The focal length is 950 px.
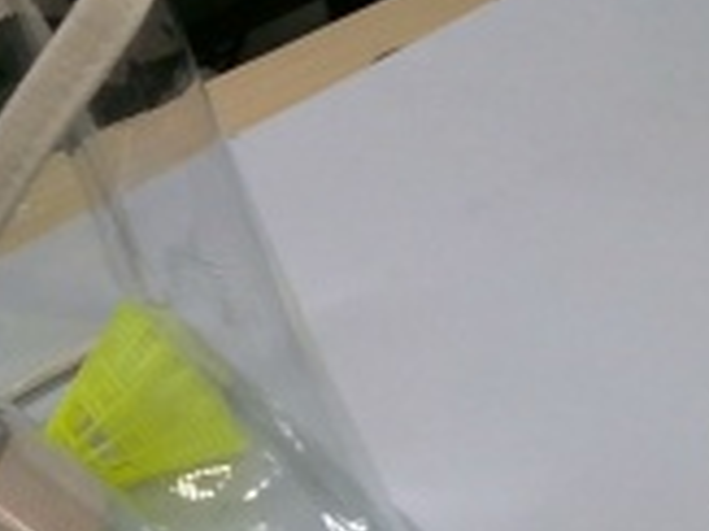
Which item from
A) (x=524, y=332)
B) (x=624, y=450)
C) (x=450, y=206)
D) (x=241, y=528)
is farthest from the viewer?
(x=450, y=206)

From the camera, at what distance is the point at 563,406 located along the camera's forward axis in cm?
33.5

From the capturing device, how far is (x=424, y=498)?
1.001 ft

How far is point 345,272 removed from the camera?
0.398m

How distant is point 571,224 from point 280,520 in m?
0.194

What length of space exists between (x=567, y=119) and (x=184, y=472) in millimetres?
275

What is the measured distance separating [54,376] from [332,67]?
0.999 ft

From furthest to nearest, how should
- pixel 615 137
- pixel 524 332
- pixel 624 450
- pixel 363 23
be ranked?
pixel 363 23 > pixel 615 137 > pixel 524 332 > pixel 624 450

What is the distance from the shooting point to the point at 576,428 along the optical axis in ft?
1.075

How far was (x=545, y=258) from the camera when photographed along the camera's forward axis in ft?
1.312

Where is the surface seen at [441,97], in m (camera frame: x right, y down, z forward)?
(0.043, -0.087, 0.510)

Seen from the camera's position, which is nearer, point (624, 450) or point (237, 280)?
point (624, 450)

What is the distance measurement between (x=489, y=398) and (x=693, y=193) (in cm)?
15.5

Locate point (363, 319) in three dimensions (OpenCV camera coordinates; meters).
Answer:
(0.002, 0.022, 0.374)

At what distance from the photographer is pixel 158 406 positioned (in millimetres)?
325

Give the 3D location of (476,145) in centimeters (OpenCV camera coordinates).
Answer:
(5.6, -5.7, 47.0)

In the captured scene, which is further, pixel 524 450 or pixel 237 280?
pixel 237 280

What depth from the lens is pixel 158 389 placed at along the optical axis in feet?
1.084

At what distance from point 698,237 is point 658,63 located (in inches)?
6.01

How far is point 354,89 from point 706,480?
288 mm

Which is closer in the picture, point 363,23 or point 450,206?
point 450,206

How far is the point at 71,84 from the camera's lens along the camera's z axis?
15.0 cm

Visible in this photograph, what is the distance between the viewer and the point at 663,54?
53.3 centimetres
